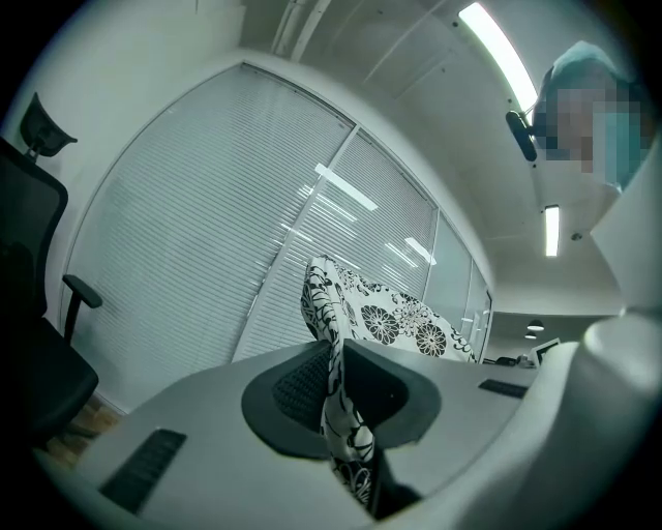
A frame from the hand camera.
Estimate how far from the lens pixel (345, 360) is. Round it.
0.09 meters or so.
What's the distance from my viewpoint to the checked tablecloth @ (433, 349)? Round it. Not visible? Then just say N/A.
N/A
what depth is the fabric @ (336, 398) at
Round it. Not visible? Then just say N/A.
I'd estimate 0.09 meters.
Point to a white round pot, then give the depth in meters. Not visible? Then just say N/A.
N/A
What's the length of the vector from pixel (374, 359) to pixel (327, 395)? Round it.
Approximately 0.05 meters.
